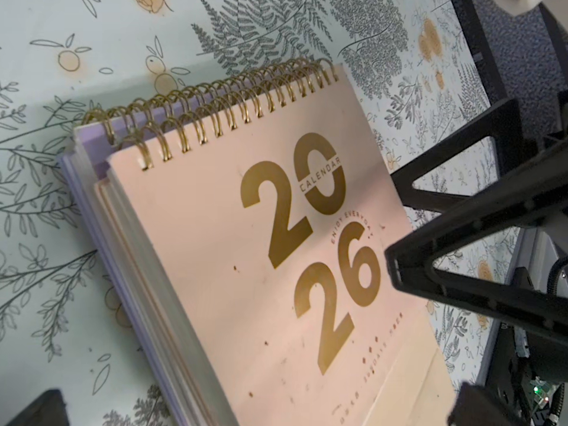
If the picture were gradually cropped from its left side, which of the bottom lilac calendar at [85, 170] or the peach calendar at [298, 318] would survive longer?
the peach calendar
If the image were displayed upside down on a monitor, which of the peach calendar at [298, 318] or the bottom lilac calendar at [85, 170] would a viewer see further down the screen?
the bottom lilac calendar
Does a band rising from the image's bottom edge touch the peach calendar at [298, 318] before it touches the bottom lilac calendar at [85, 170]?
yes
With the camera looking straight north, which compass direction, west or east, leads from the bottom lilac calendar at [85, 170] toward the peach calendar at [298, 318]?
east
